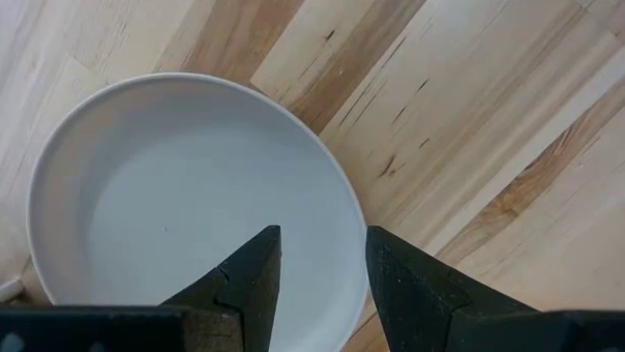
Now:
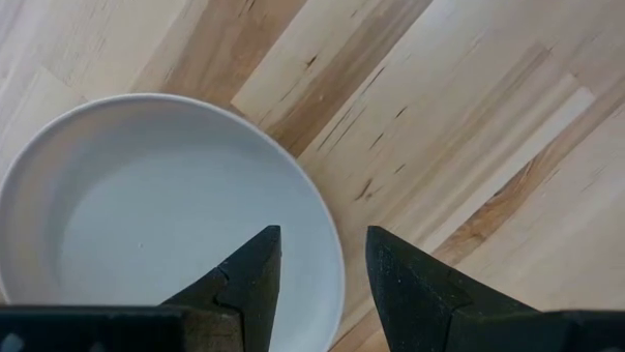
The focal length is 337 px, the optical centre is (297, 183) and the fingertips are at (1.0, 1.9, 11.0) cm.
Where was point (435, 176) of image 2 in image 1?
[462, 149]
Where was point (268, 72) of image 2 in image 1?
[287, 48]
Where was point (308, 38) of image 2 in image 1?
[326, 12]
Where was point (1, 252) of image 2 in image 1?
[36, 238]
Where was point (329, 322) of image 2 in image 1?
[351, 311]
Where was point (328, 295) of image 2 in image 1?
[350, 283]
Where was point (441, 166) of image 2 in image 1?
[468, 138]
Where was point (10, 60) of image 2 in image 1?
[39, 51]
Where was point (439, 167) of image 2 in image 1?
[466, 139]
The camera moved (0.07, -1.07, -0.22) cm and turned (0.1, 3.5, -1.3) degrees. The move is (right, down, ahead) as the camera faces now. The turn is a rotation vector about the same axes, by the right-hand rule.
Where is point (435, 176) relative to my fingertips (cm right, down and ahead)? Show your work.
Same point in image 1: (462, 149)
Lens distortion: small
With the camera's turn undone = (462, 149) rotated by (-0.1, -3.5, 1.3) degrees = (438, 154)
Shift in y = 154 - 176 = -22 px
Pixels from centre = 154 - 183 = -29 px
Depth = (focal length * move down - pixels from centre * move ahead) / shift = (337 * (-1.07) - (-29) * (-0.22)) / (-22) = (-360.59 - 6.38) / (-22) = -366.97 / (-22) = 16.7 cm
Right of the camera = (x - centre x) * depth / focal length = (435 - 297) * 16.7 / 337 = 6.8 cm
Down from the camera = (y - centre y) * depth / focal length = (176 - 183) * 16.7 / 337 = -0.3 cm
From the fingertips = (right, down, depth) - fingertips = (6.8, -0.3, 16.7) - (1.0, 1.9, 11.0) = (5.8, -2.2, 5.7) cm
Between the fingers? no
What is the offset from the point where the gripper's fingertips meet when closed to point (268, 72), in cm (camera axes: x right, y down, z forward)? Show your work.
Same point in image 1: (287, 48)
Lens distortion: small
With the camera's turn undone = (287, 48) rotated by (-0.1, -3.5, 1.3) degrees = (269, 48)
Shift in y = 48 - 72 = -24 px
Pixels from centre = 48 - 183 = -135 px
Depth = (focal length * move down - pixels from centre * move ahead) / shift = (337 * (-1.07) - (-135) * (-0.22)) / (-24) = (-360.59 - 29.7) / (-24) = -390.29 / (-24) = 16.3 cm
Right of the camera = (x - centre x) * depth / focal length = (268 - 297) * 16.3 / 337 = -1.4 cm
Down from the camera = (y - centre y) * depth / focal length = (72 - 183) * 16.3 / 337 = -5.4 cm
From the fingertips = (right, down, depth) - fingertips = (-1.4, -5.4, 16.3) - (1.0, 1.9, 11.0) = (-2.4, -7.3, 5.3) cm
Between the fingers? no
